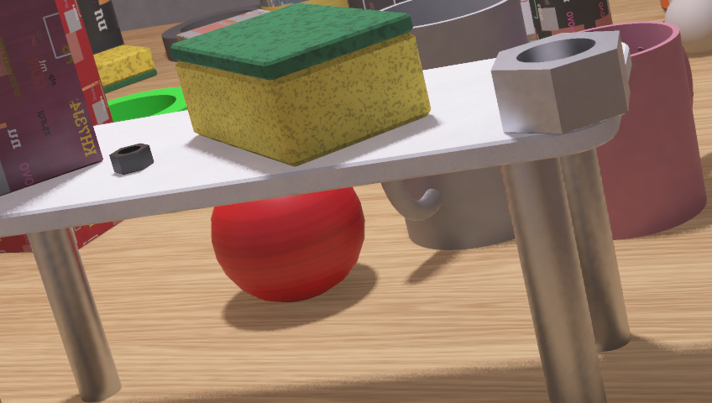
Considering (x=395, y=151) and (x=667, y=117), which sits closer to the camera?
(x=395, y=151)

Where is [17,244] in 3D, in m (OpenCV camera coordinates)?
(-0.209, 0.027, 0.831)

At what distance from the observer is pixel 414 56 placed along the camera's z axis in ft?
1.47

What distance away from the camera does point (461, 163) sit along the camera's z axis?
41.7 cm

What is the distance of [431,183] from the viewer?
65.7 centimetres

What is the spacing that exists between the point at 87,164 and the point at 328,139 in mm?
111

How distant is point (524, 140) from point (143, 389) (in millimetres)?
255

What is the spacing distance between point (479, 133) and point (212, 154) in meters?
0.10

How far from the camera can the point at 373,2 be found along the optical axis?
110.7 cm

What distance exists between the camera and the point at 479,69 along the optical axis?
503mm

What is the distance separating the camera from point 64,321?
0.58 meters

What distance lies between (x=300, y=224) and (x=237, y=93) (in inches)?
6.57

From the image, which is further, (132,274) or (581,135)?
(132,274)

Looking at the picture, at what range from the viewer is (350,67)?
1.437 feet

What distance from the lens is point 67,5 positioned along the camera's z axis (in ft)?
2.66

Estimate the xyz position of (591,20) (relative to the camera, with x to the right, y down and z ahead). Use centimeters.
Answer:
(13.8, -10.6, 78.8)

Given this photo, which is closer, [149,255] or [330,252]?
[330,252]
